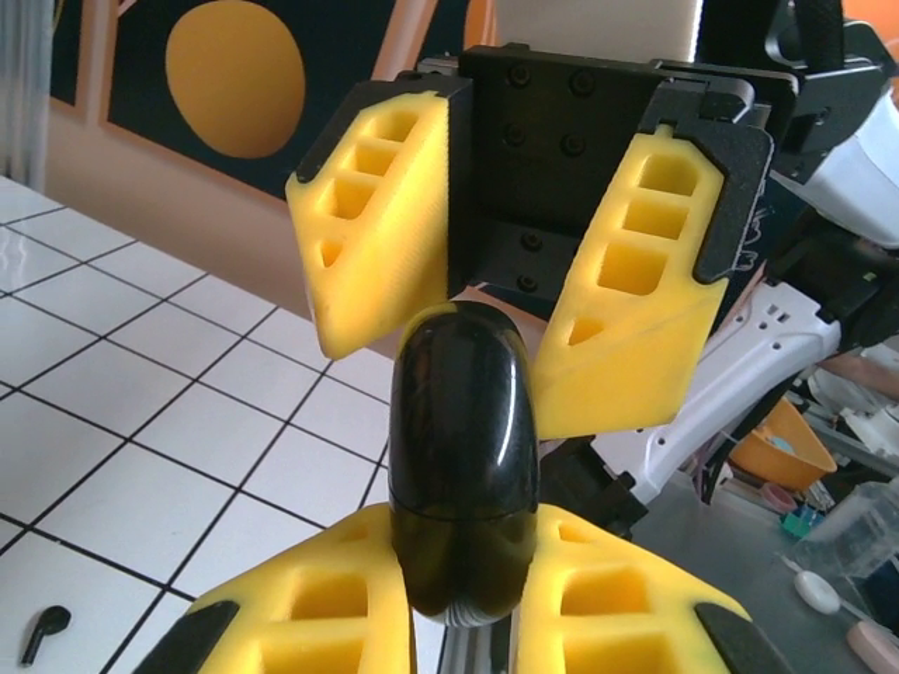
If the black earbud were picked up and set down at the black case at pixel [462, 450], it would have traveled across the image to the right.
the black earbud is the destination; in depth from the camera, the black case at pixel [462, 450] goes farther
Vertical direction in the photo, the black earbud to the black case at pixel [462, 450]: up.
